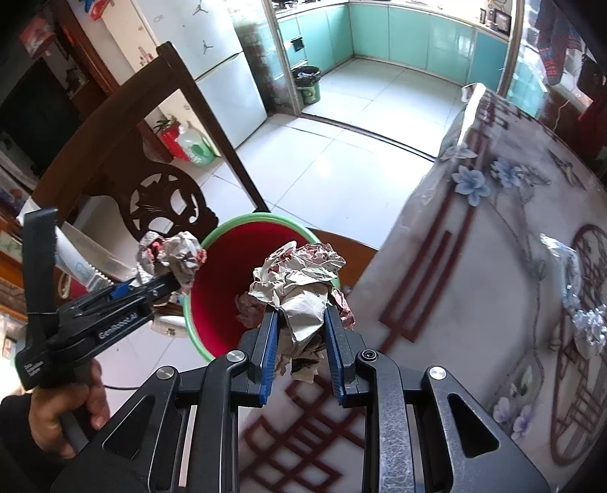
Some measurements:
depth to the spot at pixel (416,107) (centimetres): 137.5
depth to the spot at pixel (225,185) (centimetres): 136.3
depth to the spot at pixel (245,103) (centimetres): 132.9
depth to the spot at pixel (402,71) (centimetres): 167.2
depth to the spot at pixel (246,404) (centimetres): 6.4
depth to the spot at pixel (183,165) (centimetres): 156.7
